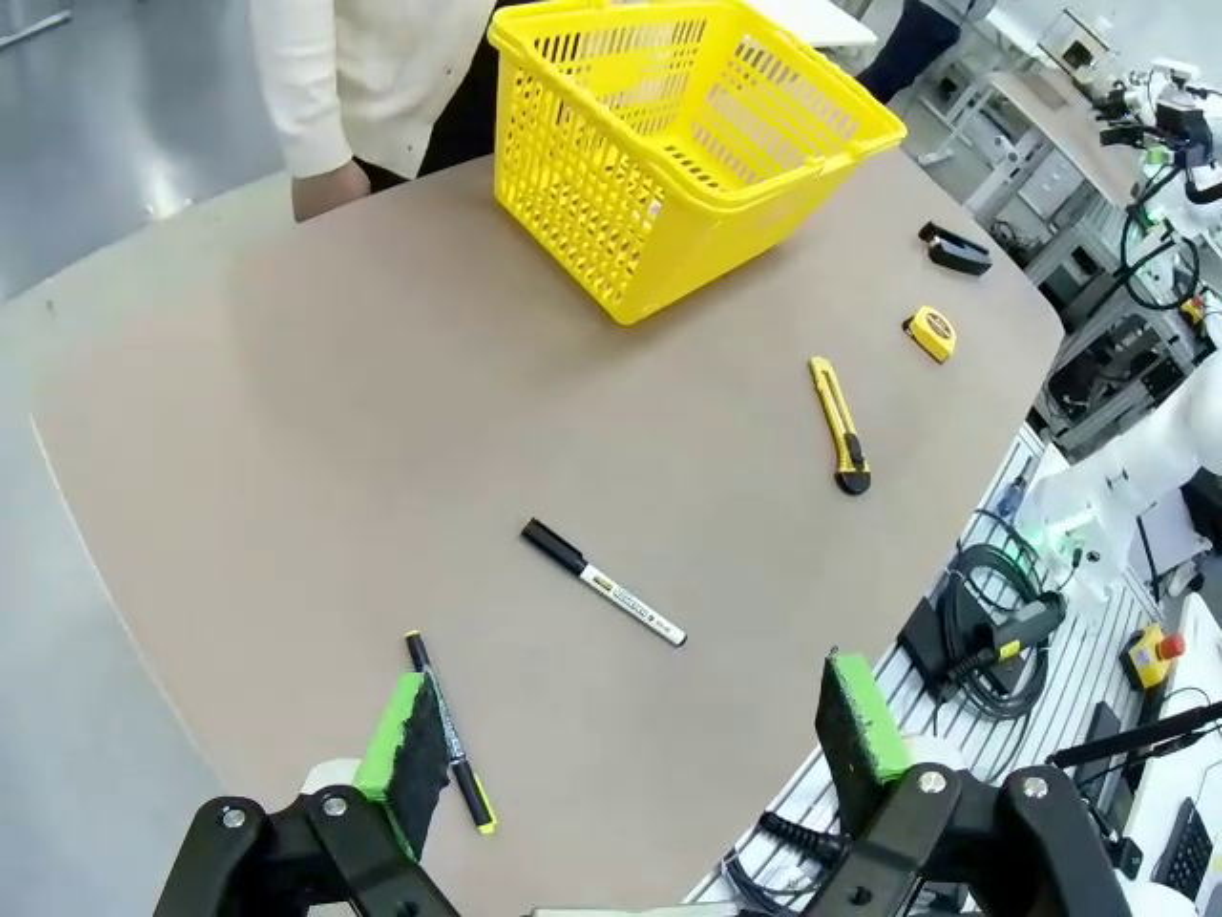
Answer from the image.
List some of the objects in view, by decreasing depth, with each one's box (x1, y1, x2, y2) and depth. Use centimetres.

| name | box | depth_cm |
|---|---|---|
| black stapler | [918, 222, 993, 277] | 82.6 |
| yellow tape measure | [903, 306, 957, 363] | 72.1 |
| yellow utility knife | [810, 357, 871, 495] | 59.6 |
| yellow plastic basket | [489, 0, 905, 325] | 41.7 |
| black and yellow highlighter | [405, 630, 498, 835] | 38.1 |

